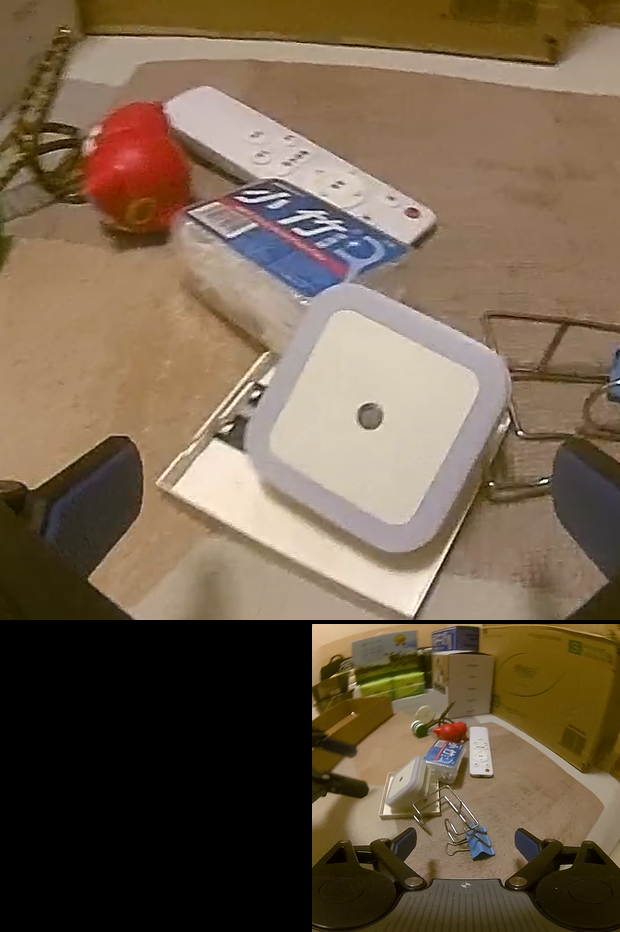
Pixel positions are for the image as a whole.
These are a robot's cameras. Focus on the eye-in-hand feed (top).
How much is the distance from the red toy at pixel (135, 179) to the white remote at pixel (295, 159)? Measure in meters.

0.078m

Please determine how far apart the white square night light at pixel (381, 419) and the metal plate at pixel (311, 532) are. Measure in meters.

Around 0.045m, point to point.

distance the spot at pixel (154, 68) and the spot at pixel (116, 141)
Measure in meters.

Around 0.149m.

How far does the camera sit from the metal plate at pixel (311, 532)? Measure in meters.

I'd say 0.220m.

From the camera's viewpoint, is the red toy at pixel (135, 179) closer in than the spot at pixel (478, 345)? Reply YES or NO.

NO

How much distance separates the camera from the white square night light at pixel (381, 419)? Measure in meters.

Maybe 0.205m.

